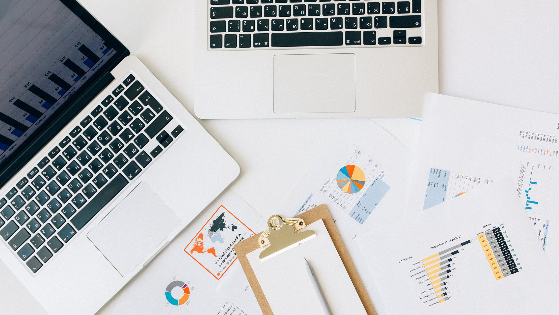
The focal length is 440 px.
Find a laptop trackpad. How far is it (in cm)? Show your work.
Location: (134, 229)
Edges: (106, 258), (161, 199)
Apparent size = √((161 - 106)² + (258 - 199)²) = 81 px
Actual size ≈ 10.5 cm
Depth = focal length · actual size / apparent size = 440 · 10.5 / 81 = 57.0 cm
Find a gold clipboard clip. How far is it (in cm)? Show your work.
Location: (283, 235)
Edges: (260, 246), (305, 224)
Apparent size = √((305 - 260)² + (246 - 224)²) = 50 px
Actual size ≈ 6.8 cm
Depth = focal length · actual size / apparent size = 440 · 6.8 / 50 = 59.8 cm
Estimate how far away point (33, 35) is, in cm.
49.0
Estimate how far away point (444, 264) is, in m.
0.593
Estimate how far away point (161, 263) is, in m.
0.599
